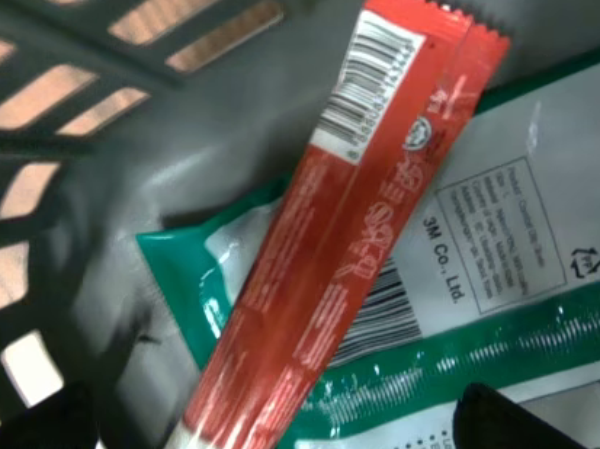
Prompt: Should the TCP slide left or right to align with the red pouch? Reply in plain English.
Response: Easy: right.

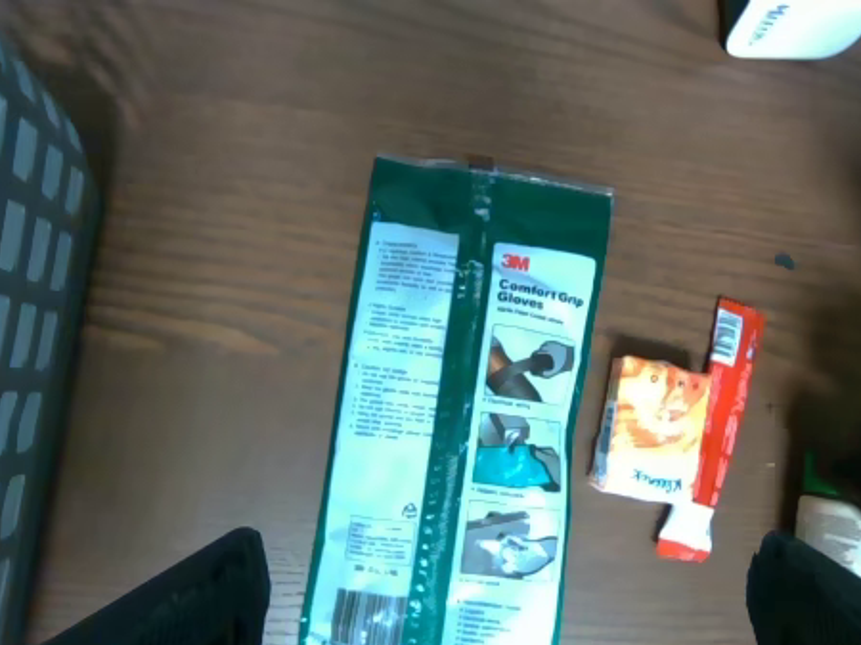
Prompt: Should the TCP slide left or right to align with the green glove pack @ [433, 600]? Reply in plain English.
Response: Easy: left.

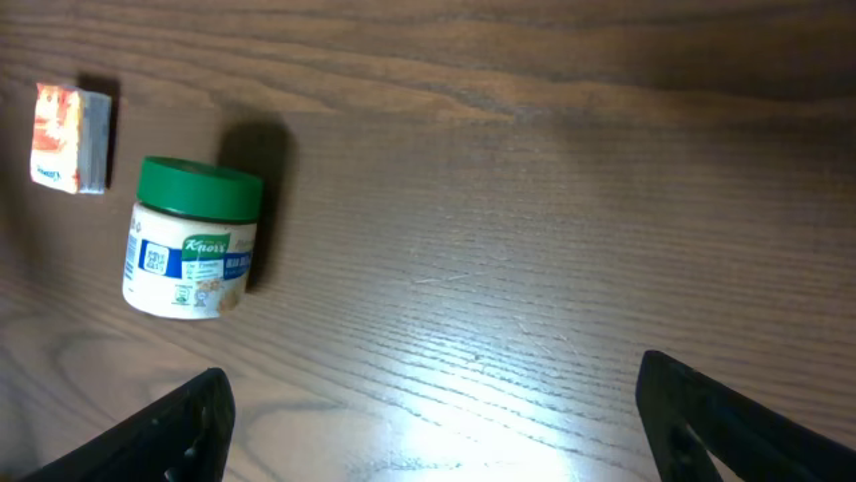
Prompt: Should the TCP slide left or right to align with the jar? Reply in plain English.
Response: Easy: left.

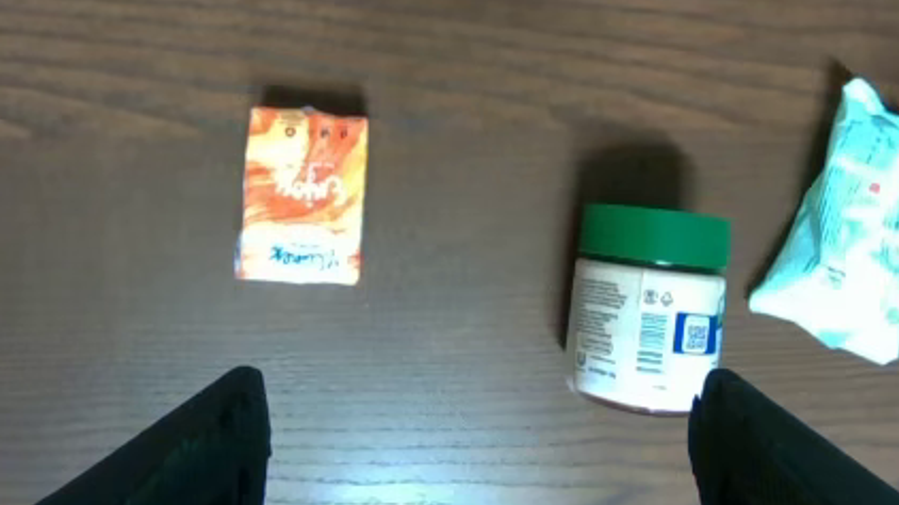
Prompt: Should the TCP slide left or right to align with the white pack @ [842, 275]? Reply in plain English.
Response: Easy: right.

